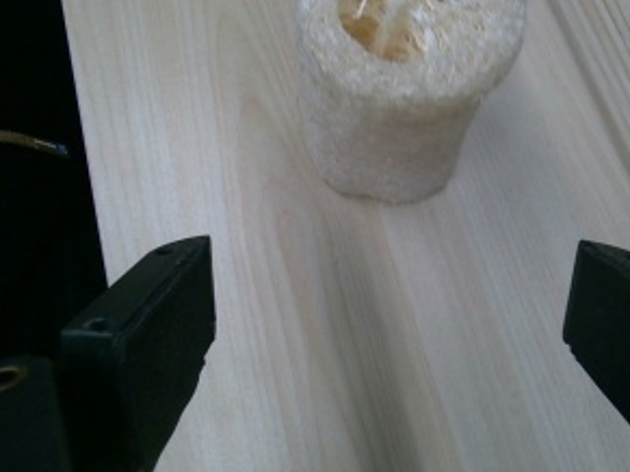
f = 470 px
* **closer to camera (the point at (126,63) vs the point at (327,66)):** The point at (327,66)
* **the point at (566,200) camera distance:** 0.176 m
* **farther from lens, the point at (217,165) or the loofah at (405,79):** The point at (217,165)
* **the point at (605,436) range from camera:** 0.156 m
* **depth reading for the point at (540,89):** 0.187 m
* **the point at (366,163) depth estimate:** 0.151 m
